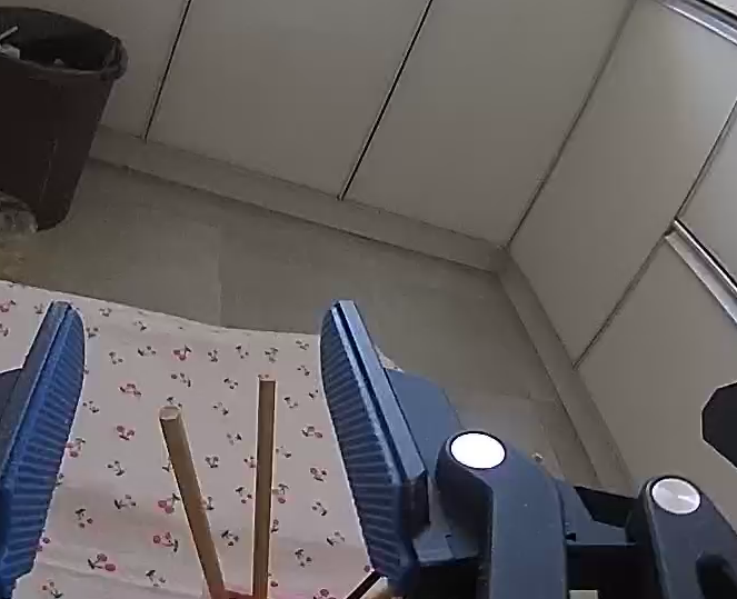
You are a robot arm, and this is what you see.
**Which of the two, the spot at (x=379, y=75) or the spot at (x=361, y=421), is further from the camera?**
The spot at (x=379, y=75) is more distant.

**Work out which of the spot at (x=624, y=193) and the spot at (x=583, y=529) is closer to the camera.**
Closer: the spot at (x=583, y=529)

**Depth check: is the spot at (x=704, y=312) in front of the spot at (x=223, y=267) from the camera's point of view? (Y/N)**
Y

